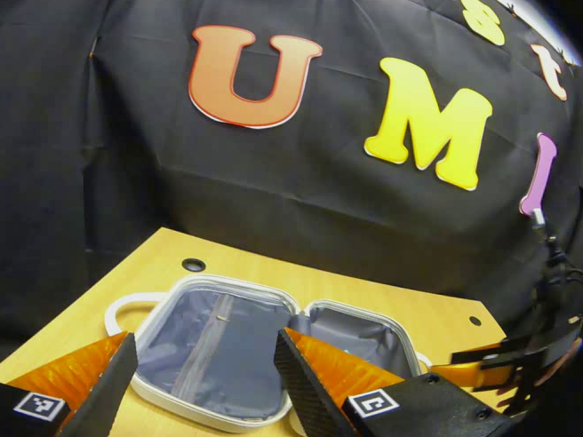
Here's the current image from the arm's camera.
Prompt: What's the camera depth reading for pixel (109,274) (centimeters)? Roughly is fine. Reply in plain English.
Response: Depth: 41 cm.

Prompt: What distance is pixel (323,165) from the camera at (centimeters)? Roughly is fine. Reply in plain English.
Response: The depth is 63 cm.

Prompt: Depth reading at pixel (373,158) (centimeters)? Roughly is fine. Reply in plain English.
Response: 63 cm.

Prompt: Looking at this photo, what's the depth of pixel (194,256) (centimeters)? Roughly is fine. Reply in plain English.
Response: Roughly 58 cm from the viewpoint.

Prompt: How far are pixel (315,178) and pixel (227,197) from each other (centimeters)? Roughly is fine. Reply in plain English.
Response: About 21 cm.

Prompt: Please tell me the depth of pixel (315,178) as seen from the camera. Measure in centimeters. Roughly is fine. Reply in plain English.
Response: Estimated at 64 cm.

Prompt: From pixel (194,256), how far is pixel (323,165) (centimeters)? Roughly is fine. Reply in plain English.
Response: Roughly 37 cm in a straight line.

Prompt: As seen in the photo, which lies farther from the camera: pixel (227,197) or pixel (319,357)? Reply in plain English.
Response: That's pixel (227,197).

